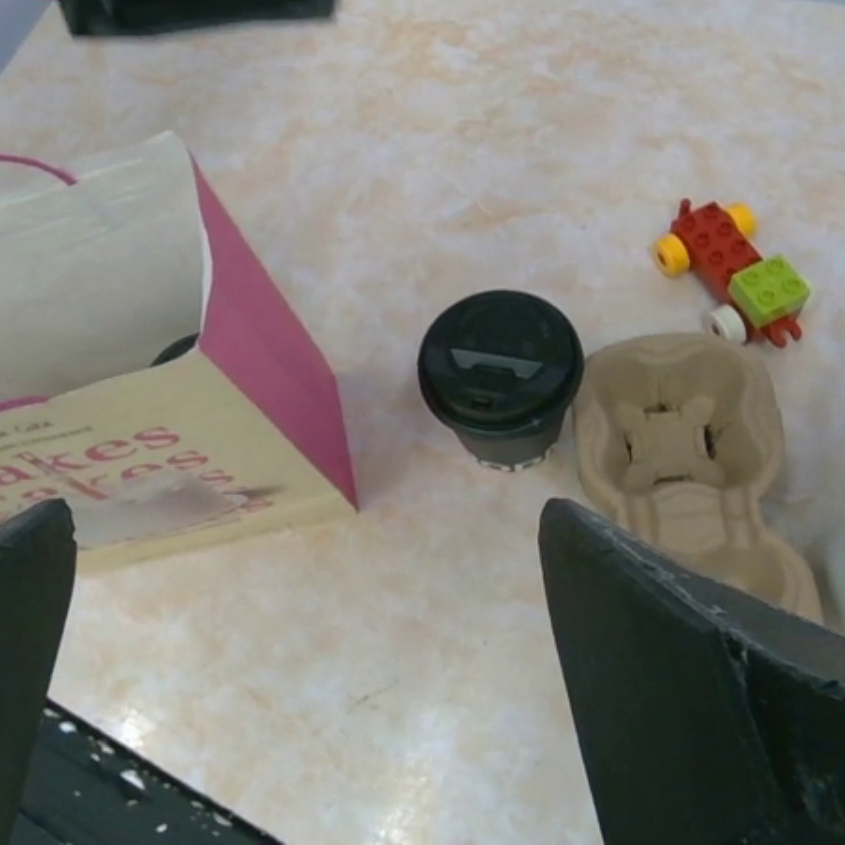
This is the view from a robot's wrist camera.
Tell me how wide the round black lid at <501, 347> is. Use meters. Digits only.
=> 0.087
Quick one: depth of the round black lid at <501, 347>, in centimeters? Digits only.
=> 44.4
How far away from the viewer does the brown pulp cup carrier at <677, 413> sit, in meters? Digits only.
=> 0.486
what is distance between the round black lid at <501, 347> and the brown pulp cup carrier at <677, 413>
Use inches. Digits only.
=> 5.1
